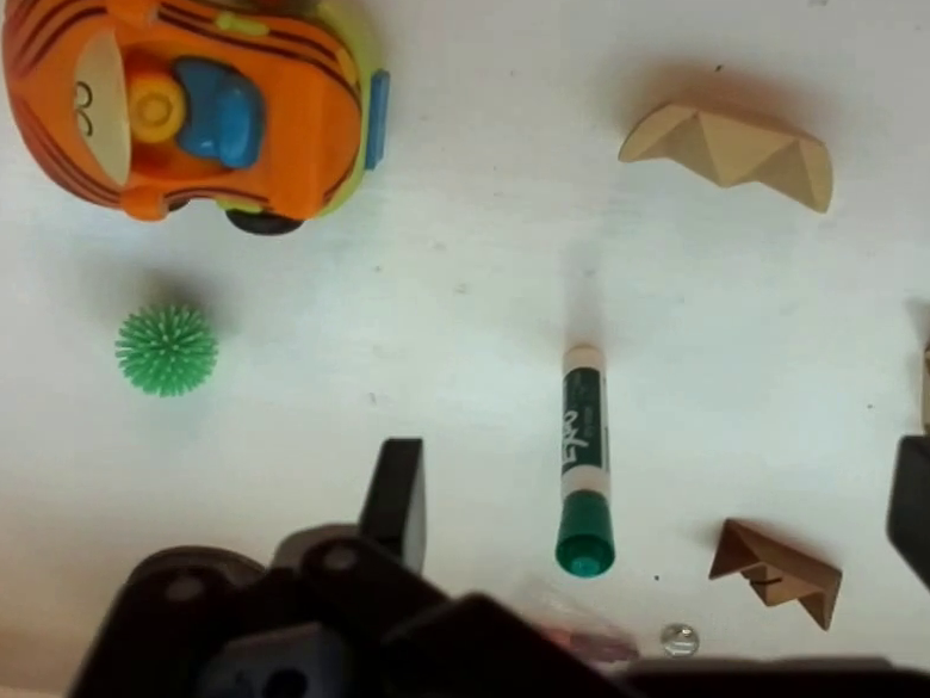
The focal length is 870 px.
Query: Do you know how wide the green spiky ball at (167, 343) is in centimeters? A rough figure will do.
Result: About 4 centimetres.
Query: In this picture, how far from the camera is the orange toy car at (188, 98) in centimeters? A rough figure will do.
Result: About 28 centimetres.
